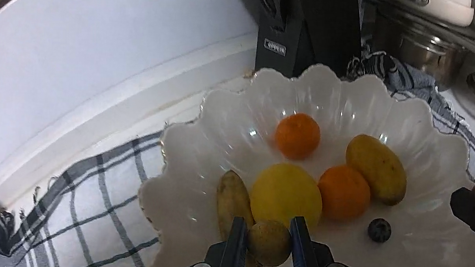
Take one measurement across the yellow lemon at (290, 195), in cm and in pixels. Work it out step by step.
Physical size ≈ 5.3 cm
Endpoints: (252, 188), (321, 202)
Apparent size = √((321 - 252)² + (202 - 188)²) = 70 px
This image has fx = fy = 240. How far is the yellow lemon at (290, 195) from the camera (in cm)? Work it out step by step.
Distance from the camera = focal length · physical size / apparent size = 240 · 5.3 / 70 = 18.2 cm
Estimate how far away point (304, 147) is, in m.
0.236
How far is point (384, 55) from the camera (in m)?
0.332
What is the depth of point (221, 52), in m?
0.337
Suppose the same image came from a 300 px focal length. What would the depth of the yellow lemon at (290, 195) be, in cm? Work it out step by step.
Distance from the camera = focal length · physical size / apparent size = 300 · 5.3 / 70 = 22.7 cm
